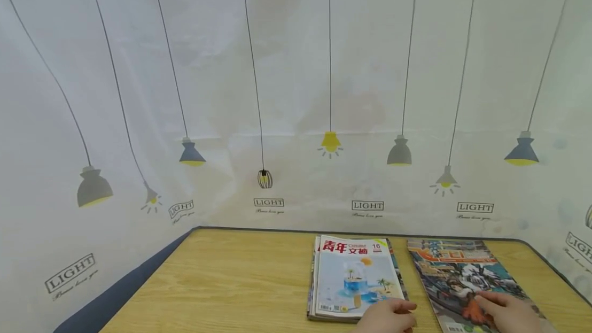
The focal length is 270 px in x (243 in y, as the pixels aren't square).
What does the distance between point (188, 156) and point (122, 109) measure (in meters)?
0.208

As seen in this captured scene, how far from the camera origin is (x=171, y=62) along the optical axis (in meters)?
0.679

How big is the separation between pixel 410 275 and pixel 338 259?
0.174 meters

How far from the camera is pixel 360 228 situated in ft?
2.629

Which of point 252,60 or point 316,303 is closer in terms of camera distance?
point 316,303

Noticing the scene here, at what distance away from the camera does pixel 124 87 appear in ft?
1.962

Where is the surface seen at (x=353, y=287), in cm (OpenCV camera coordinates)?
(13.0, 29.9, 59.7)

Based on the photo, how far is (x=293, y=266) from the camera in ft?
2.307

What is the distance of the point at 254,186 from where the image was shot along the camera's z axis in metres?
0.796

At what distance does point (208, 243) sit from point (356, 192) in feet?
1.545

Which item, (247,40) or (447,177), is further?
(447,177)

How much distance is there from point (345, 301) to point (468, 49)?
67.5 centimetres

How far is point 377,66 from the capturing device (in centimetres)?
64.2

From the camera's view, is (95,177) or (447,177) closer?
(95,177)

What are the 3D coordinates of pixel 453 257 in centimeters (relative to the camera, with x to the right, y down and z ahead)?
(41.1, 26.4, 68.3)

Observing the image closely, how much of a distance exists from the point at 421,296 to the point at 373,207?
268 mm

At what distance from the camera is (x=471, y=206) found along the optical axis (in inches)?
28.47

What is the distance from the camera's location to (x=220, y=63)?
0.671 m

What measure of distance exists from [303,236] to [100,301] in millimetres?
513

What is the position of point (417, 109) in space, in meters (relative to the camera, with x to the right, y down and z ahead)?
(0.309, -0.160, 0.665)

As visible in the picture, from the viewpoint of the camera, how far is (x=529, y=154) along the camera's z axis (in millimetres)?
635
